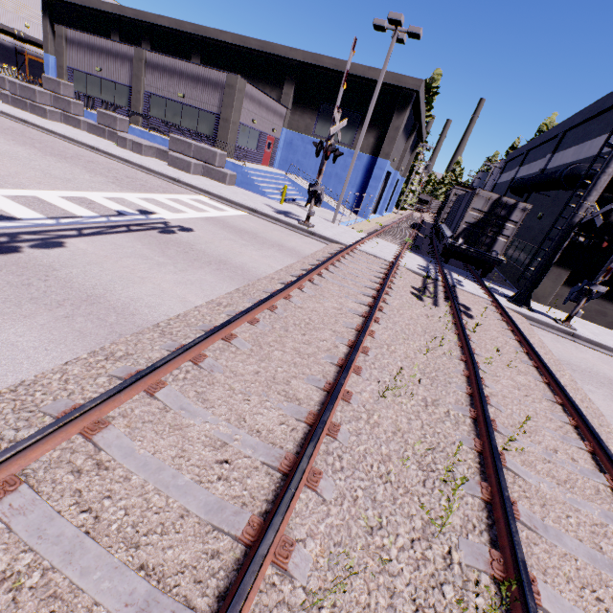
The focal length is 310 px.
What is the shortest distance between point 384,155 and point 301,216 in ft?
42.0

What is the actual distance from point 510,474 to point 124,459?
484cm

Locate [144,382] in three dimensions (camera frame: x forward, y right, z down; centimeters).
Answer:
(358, -190, 89)

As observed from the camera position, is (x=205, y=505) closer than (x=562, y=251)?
Yes

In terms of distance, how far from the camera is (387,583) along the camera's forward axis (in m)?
2.68

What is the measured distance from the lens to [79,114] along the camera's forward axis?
76.1 ft

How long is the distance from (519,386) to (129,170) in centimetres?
1903

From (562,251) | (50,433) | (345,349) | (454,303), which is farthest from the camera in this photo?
(562,251)

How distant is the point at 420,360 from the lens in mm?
6691

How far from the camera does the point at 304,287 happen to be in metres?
8.01

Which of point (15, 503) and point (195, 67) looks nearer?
point (15, 503)

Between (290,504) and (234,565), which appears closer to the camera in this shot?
(234,565)

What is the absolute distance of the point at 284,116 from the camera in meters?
27.4

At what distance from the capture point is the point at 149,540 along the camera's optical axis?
238cm

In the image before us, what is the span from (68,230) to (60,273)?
245 centimetres

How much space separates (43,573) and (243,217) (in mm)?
13599

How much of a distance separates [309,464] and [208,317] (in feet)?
10.7

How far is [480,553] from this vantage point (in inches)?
120

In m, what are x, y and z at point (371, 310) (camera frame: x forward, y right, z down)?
(7.91, 1.67, 0.11)

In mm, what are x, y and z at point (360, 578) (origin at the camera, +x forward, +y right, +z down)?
(2607, 460, 2310)

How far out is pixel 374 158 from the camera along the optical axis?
26.4 m

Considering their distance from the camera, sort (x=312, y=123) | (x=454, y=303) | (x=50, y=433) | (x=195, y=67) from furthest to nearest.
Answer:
(x=312, y=123) → (x=195, y=67) → (x=454, y=303) → (x=50, y=433)

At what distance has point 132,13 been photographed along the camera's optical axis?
2903 centimetres
